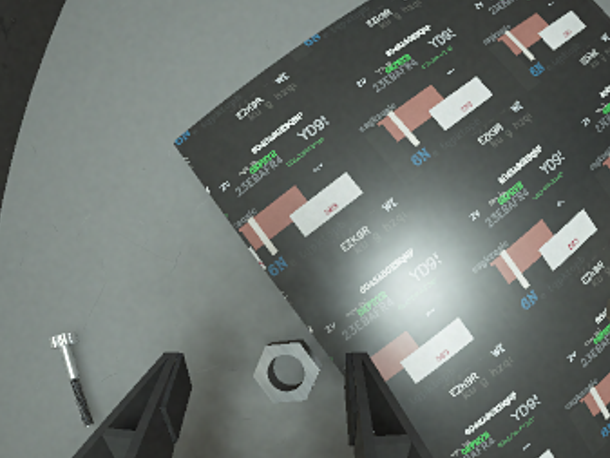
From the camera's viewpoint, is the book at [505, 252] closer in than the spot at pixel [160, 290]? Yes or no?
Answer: Yes.
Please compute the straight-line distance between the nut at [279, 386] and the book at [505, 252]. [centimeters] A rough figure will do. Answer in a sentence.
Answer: As the crow flies, the nut at [279, 386] to the book at [505, 252] is 9cm.
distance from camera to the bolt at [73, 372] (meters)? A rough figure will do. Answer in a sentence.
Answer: The z-distance from the camera to the bolt at [73, 372] is 0.15m.
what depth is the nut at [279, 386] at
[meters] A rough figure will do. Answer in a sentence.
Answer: The z-distance from the camera to the nut at [279, 386] is 0.14m.
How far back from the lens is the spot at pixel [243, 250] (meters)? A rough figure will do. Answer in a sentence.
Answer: From the viewpoint of this photo, the spot at pixel [243, 250] is 0.15m away.
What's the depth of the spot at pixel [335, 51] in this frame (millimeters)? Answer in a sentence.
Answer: The spot at pixel [335, 51] is at a depth of 142mm.
